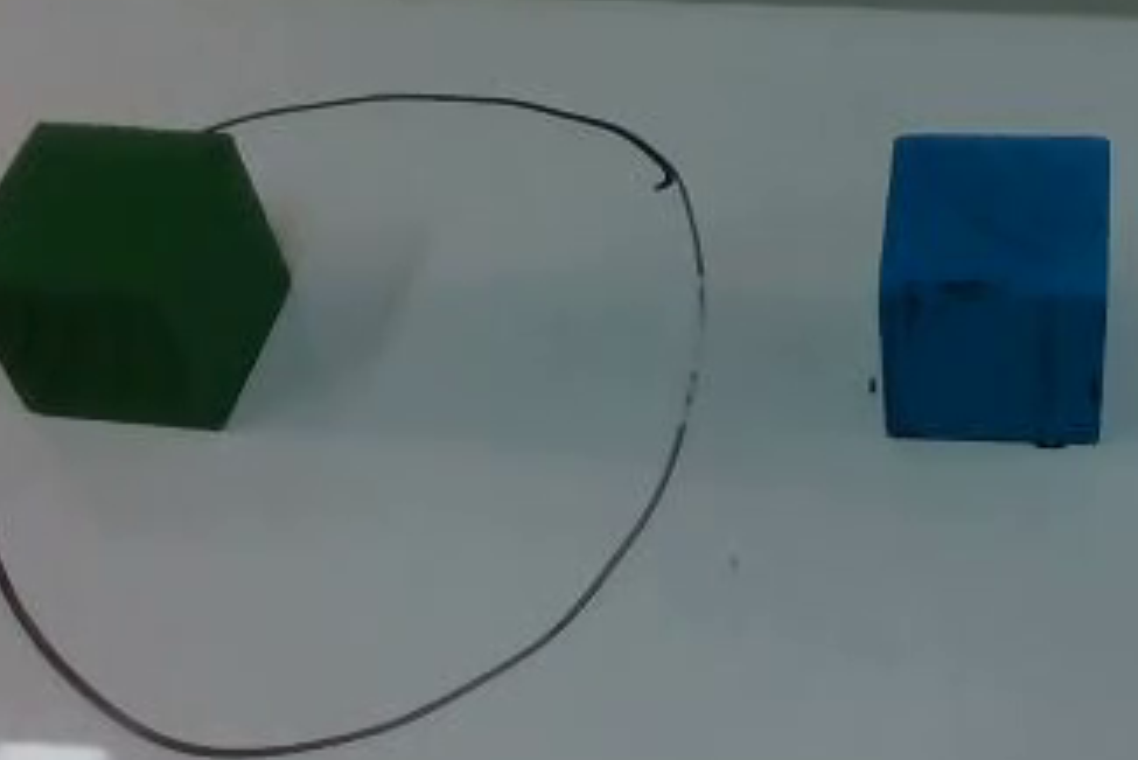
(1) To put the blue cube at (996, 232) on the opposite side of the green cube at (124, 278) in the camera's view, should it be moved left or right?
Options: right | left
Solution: left
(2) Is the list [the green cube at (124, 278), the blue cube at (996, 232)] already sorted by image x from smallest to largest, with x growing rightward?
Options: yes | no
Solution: yes
